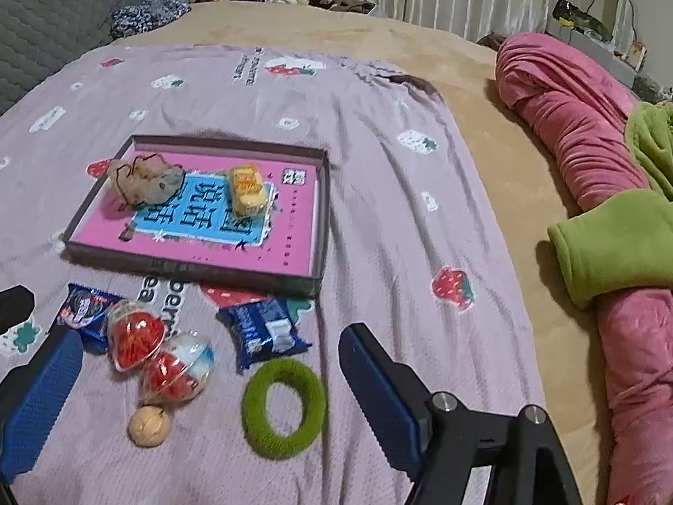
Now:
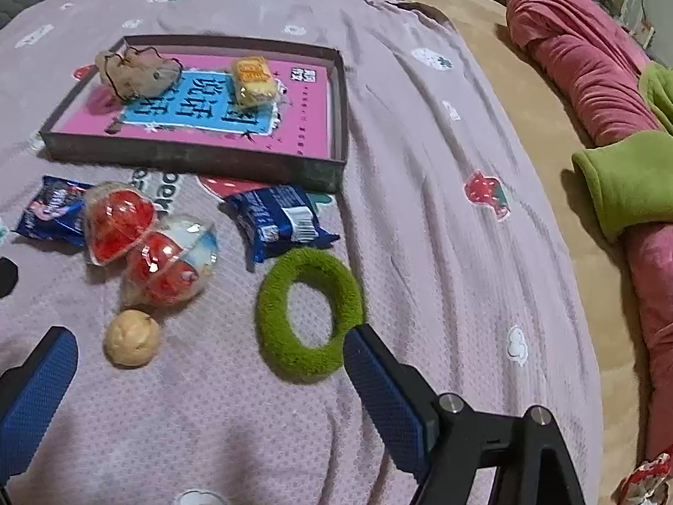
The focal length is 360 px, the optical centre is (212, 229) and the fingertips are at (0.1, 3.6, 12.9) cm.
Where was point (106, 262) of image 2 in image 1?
[127, 368]
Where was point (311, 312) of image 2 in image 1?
[286, 406]
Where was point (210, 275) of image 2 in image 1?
[207, 380]
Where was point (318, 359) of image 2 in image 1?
[289, 441]
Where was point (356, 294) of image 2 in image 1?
[320, 394]
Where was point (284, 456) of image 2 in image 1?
out of view
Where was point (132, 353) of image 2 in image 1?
[150, 439]
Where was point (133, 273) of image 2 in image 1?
[149, 382]
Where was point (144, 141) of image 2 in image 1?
[153, 256]
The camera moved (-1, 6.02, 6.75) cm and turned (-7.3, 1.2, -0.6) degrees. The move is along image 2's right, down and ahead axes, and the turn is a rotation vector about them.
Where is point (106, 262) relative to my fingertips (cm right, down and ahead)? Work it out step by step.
Same point in image 1: (127, 368)
Lens distortion: too large to triangulate
Depth ≈ 23.5 cm
Right of the camera ≈ -7.2 cm
Down from the camera ≈ 2.2 cm
Offset = (right, down, depth) - fingertips = (-7.2, 2.2, 23.5) - (0.1, 3.6, 12.9) = (-7.3, -1.4, 10.6) cm
Between the fingers? no
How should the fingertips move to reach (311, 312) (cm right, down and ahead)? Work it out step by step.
Same point in image 1: (286, 406)
Lens distortion: too large to triangulate
Depth ≈ 22.6 cm
Right of the camera ≈ 6.5 cm
Down from the camera ≈ 5.4 cm
Offset = (right, down, depth) - fingertips = (6.5, 5.4, 22.6) - (0.1, 3.6, 12.9) = (6.4, 1.8, 9.7) cm
Between the fingers? no
